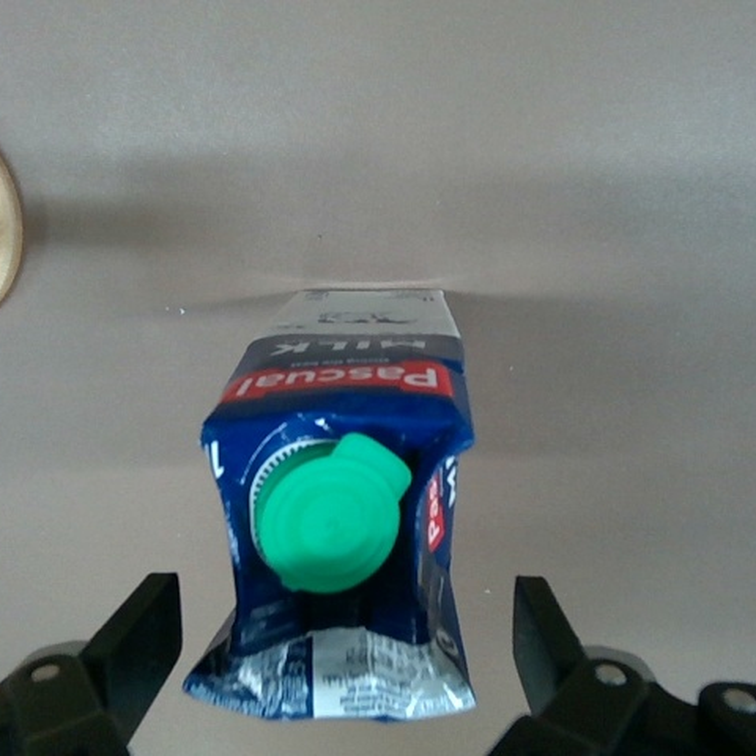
Measured from the fingertips, the green cap is 5.4 centimeters away.
